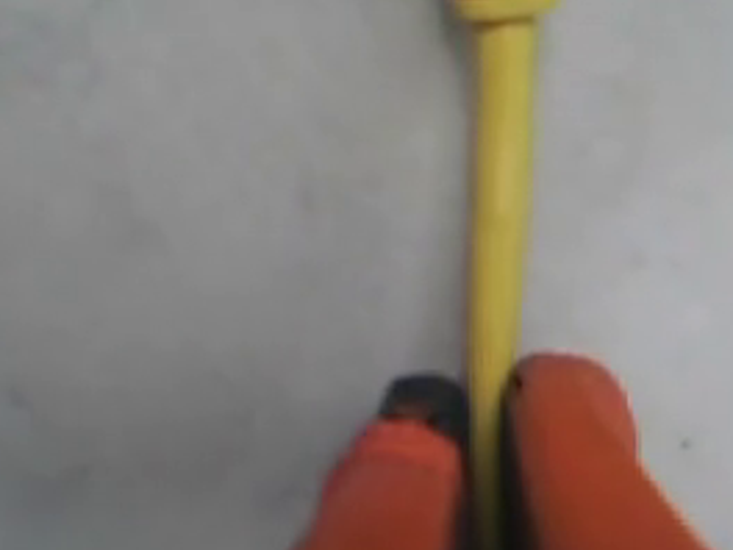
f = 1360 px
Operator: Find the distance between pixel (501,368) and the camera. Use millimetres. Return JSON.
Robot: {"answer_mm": 118}
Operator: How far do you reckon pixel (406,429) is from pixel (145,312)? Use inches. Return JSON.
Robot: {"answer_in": 1.2}
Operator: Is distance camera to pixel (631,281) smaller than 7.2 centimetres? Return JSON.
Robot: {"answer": false}
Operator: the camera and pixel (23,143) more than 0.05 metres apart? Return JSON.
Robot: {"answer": true}
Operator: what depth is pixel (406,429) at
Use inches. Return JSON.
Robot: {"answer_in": 4.1}
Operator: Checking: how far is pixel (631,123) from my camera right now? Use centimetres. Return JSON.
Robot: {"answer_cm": 13.2}
